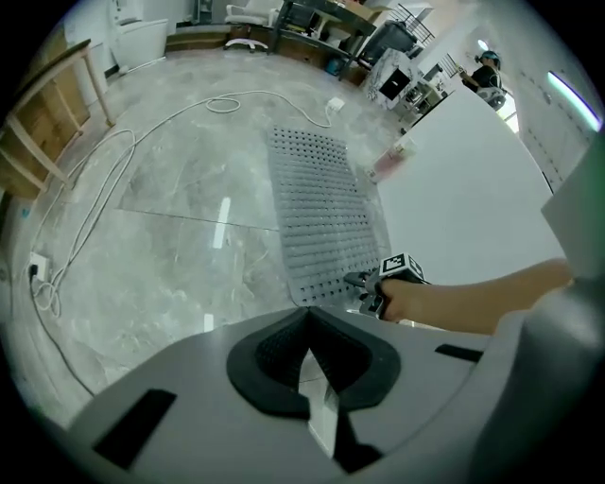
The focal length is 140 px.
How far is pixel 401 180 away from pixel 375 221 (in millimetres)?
218

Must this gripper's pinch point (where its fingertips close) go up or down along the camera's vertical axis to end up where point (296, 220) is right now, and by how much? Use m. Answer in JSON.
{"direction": "up", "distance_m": 0.105}

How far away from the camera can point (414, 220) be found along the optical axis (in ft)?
1.524

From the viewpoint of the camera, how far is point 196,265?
0.940 feet

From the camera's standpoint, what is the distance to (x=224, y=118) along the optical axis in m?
0.425

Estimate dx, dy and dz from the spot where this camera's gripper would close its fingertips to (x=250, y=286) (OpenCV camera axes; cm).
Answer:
(-14.1, 6.4, 21.4)

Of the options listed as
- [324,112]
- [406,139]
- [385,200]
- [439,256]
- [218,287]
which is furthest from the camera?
[324,112]

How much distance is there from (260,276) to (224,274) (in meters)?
0.087

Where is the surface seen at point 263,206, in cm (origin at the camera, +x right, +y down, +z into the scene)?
(-12.1, -9.1, 39.0)

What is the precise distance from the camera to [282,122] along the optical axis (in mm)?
532

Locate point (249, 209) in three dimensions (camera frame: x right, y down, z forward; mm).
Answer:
(-155, -80, 372)

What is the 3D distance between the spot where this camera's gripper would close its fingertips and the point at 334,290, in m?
0.311

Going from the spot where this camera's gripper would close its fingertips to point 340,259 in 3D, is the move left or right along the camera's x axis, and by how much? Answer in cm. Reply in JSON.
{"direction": "right", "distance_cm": 10.0}

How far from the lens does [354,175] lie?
59.9cm

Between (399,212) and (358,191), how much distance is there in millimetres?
193

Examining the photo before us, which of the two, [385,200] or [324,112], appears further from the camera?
[324,112]

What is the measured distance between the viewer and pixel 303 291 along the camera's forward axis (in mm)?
366

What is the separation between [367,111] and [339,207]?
4.579ft

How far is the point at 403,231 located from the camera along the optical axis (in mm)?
510

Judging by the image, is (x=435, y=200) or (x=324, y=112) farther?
(x=324, y=112)

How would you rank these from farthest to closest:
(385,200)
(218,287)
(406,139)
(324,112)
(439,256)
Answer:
(324,112) > (385,200) > (406,139) > (439,256) > (218,287)

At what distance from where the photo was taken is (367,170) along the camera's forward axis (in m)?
0.630

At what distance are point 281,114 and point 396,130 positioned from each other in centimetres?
153.2

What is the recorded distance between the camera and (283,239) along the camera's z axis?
0.386m

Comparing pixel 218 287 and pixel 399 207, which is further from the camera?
pixel 399 207

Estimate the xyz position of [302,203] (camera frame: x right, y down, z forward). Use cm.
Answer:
(-1.2, -10.9, 43.8)

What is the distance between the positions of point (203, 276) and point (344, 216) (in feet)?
1.508
